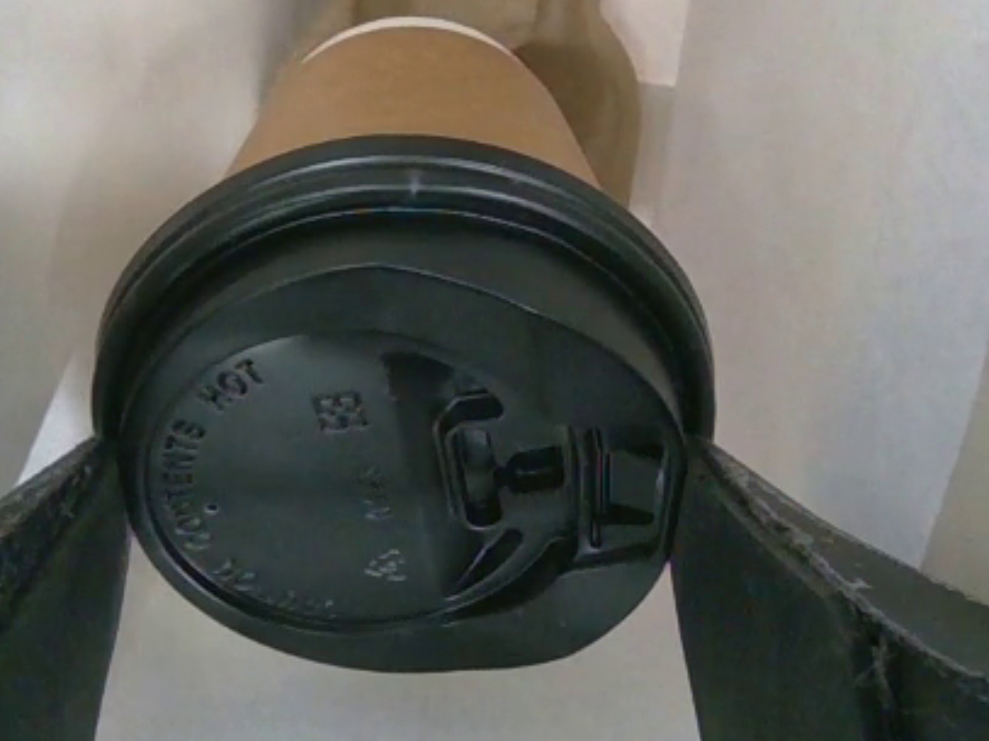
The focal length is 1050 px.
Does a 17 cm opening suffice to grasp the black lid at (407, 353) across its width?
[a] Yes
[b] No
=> a
